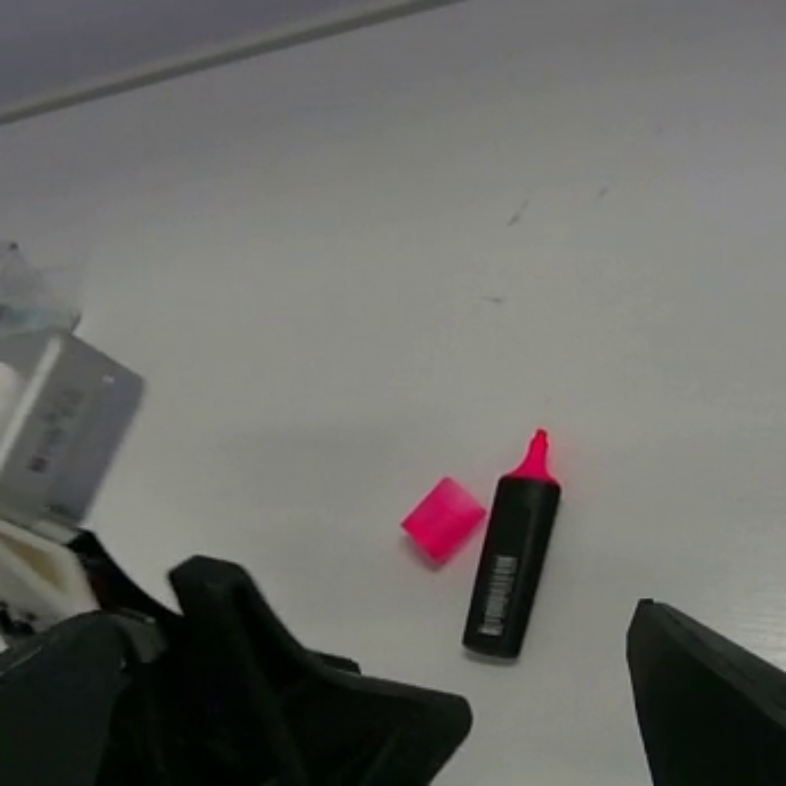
1. Looking down the gripper's axis, how far ahead of the tips is the tiny pink cap, in cm?
16.2 cm.
2. Looking down the gripper's axis, how far ahead of the tips is the marker at (526, 496), in cm?
16.1 cm.
3. If I wanted my jaws lined up with the marker at (526, 496), how far would I slide sideways, in cm?
5.7 cm right.
